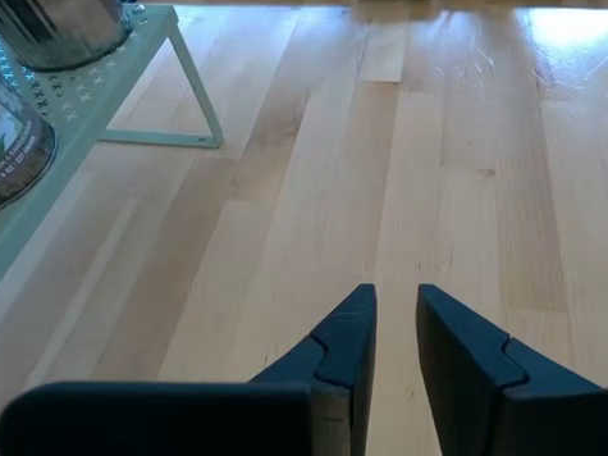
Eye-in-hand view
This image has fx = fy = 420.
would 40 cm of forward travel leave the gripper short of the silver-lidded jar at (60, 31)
No.
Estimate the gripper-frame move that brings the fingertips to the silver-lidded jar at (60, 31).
In the tool frame, the offset from the fingertips to the silver-lidded jar at (60, 31) is 188 mm left, 83 mm up and 174 mm forward.
